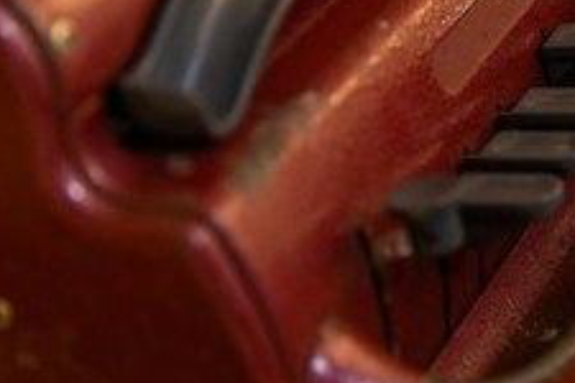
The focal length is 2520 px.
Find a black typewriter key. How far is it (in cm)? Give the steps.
Pixel: (471, 208)
Opposite edges: (392, 213), (560, 192)
Apparent size = sqrt((560 - 392)^2 + (213 - 192)^2) = 169 px
Actual size ≈ 4.2 cm
Distance from the camera = focal length * actual size / apparent size = 2520 * 4.2 / 169 = 62.6 cm
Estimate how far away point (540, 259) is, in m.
0.675
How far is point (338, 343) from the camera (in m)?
0.601
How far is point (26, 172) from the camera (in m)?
0.580
